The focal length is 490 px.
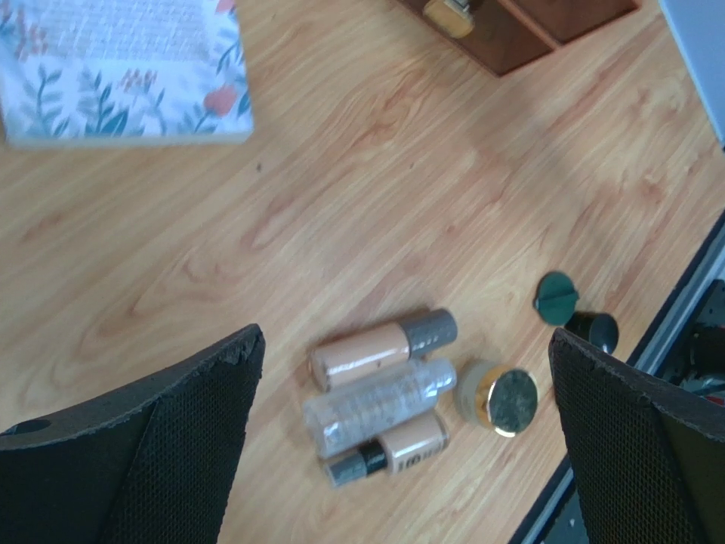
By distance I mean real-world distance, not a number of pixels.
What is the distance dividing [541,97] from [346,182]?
23.0 centimetres

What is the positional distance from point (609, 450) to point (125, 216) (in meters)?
0.30

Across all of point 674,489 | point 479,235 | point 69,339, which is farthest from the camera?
point 479,235

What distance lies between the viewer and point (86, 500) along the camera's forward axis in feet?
0.23

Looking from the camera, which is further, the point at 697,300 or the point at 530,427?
the point at 697,300

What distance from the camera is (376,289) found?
387 mm

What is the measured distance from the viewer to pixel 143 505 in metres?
0.09

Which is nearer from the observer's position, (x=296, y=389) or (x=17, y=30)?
(x=17, y=30)

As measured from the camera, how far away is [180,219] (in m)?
0.33

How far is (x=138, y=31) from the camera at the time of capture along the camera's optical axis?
29.7 centimetres

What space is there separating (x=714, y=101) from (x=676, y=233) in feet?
0.75

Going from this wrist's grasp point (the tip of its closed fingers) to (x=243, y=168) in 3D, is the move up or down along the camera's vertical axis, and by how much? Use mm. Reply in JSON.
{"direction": "up", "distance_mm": 92}

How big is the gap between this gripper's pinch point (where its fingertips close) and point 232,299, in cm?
21.7

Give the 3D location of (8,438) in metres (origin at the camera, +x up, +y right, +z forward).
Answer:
(-0.023, -0.049, 0.073)

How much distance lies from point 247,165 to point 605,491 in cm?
30.3

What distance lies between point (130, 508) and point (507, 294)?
402 millimetres

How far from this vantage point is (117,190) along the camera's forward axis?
313 millimetres

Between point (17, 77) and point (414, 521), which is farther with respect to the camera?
point (414, 521)

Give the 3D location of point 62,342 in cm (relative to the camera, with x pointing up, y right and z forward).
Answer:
(-4.1, -17.4, 30.1)

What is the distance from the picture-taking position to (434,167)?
0.41m

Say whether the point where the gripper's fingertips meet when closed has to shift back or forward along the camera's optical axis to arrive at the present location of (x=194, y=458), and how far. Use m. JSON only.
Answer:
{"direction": "back", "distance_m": 0.044}

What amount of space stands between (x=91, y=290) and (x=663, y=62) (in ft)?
2.06

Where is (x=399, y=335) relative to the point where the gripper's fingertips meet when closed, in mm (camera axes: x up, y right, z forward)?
(-27, 15, 217)

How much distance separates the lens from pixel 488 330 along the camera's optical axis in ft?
1.43

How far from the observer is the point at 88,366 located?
306mm

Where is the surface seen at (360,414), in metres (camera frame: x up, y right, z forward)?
(-0.098, -0.001, 0.338)

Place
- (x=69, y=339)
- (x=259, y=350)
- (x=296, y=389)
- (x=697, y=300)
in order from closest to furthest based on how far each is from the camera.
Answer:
(x=259, y=350) < (x=69, y=339) < (x=296, y=389) < (x=697, y=300)
